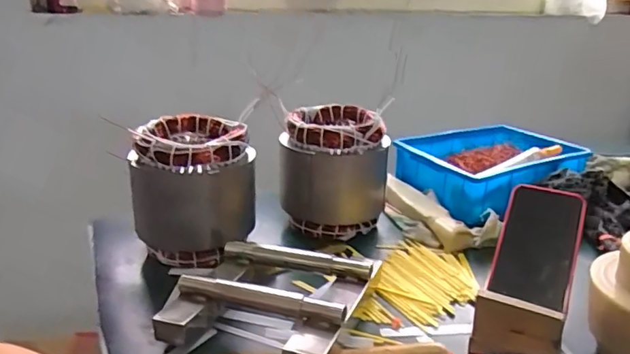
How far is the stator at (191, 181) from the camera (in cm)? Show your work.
Edges: (191, 114), (191, 267)
Actual size ≈ 20.1 cm
Size in the image = 267 − 114 = 153 px
Focal length ≈ 520 px
Distance from the camera = focal length × actual size / size in the image = 520 × 20.1 / 153 = 68.3 cm
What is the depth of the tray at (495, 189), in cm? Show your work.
Edges: (395, 176), (592, 152)
Actual size ≈ 33.9 cm
Size in the image = √((592 − 395)² + (176 − 152)²) = 198 px
Distance from the camera = focal length × actual size / size in the image = 520 × 33.9 / 198 = 89.0 cm
